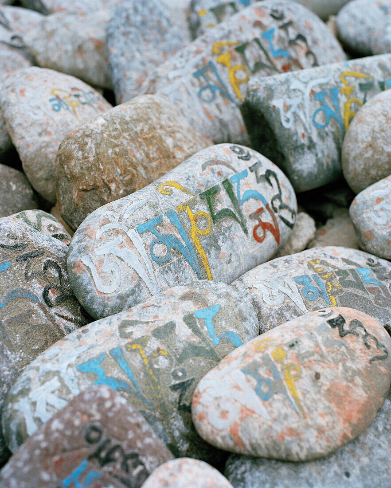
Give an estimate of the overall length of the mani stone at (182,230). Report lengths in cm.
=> 29.4 cm, roughly.
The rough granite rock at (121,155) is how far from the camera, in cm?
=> Estimated at 69.4 cm.
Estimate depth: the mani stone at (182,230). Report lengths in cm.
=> 64.4 cm from the camera.
